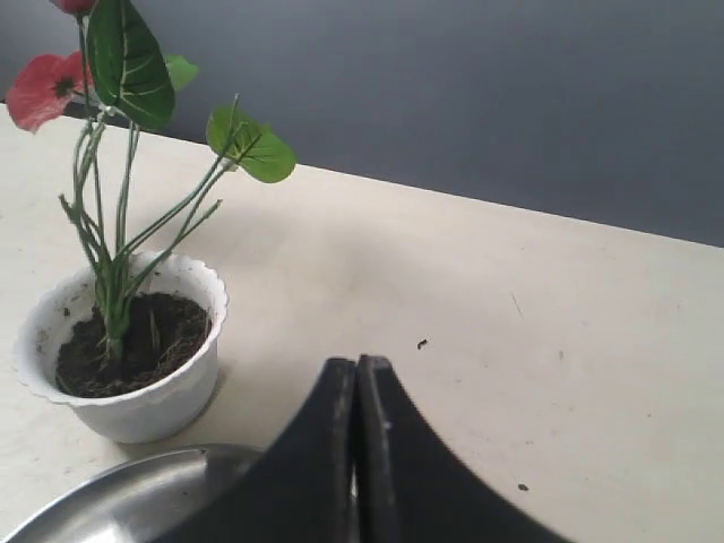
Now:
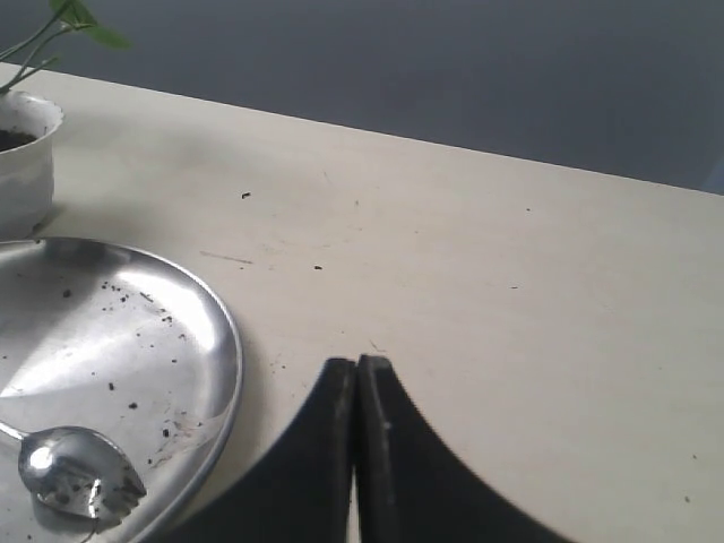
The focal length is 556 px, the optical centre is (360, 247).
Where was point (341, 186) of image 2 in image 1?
[537, 324]
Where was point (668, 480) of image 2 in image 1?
out of view
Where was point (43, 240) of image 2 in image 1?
[208, 450]
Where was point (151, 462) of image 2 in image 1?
out of view
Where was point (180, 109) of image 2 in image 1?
[341, 197]
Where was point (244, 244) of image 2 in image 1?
hidden
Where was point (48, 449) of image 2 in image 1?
out of view
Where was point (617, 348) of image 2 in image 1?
out of view
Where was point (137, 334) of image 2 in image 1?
out of view
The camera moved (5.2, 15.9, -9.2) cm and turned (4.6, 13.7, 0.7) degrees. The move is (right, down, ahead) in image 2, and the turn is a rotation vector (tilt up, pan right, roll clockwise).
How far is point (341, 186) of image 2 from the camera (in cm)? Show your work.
Match in image 1: (537, 324)
Lens distortion: small
Without the rotation = (537, 324) rotated by (-4.6, -13.7, -0.7) degrees = (401, 364)
Parallax in y = 364 - 186 = 178 px
Pixels from centre = 364 - 247 = 117 px
Depth = (focal length × move down - pixels from centre × move ahead) / parallax = (556 × 15.9 - 117 × (-9.2)) / 178 = (8840.4 - (-1076.4)) / 178 = 9916.8 / 178 = 55.7 cm
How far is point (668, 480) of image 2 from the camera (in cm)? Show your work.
Match in image 1: out of view, so can't triangulate
Estimated depth ≈ 31.9 cm
